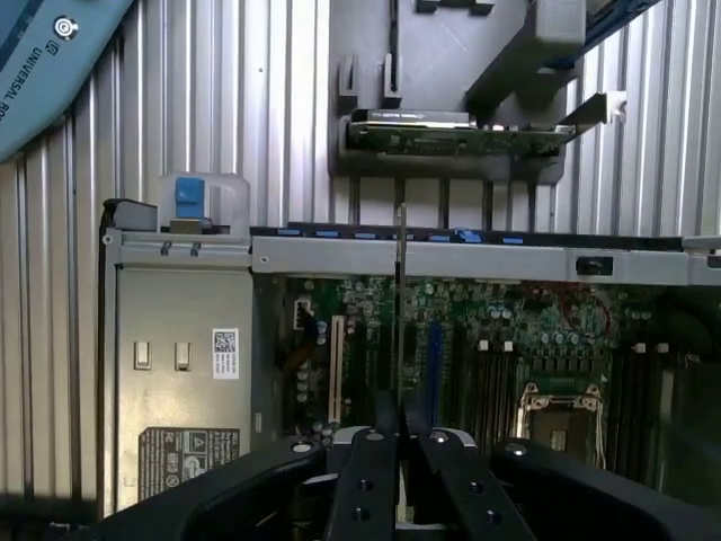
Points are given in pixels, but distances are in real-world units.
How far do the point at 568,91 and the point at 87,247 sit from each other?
441mm

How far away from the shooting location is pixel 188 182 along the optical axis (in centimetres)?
22.0

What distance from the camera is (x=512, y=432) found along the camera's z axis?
0.385 m

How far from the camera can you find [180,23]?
0.369 m

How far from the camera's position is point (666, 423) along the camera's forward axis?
15.30 inches

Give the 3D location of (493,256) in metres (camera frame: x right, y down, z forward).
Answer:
(0.067, -0.010, 0.222)

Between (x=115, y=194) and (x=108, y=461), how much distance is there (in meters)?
0.236

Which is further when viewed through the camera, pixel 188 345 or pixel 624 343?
pixel 624 343

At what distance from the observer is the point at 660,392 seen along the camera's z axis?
391mm

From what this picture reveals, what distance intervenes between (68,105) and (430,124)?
28.3 centimetres

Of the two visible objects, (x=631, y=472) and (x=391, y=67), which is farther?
(x=631, y=472)

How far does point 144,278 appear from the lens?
0.710 ft

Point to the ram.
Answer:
(401, 303)

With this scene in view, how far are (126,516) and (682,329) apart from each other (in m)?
0.427

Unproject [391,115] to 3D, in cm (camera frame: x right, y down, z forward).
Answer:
(2.2, -11.1, 30.7)

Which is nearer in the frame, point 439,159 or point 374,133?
point 374,133

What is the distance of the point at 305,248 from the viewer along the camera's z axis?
216 mm

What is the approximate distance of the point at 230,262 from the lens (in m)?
0.216
